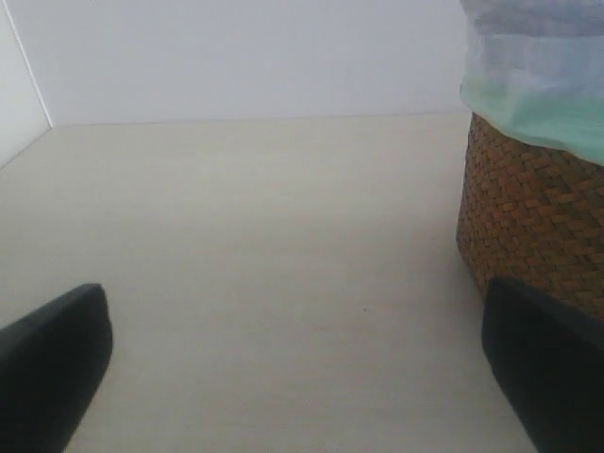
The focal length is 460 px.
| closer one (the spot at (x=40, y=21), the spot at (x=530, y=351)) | The spot at (x=530, y=351). |
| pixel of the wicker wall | (x=538, y=218) |
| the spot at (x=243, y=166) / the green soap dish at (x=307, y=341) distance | No green soap dish visible. |
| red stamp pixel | Can't see any red stamp. |
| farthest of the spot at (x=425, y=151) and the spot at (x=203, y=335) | The spot at (x=425, y=151). |
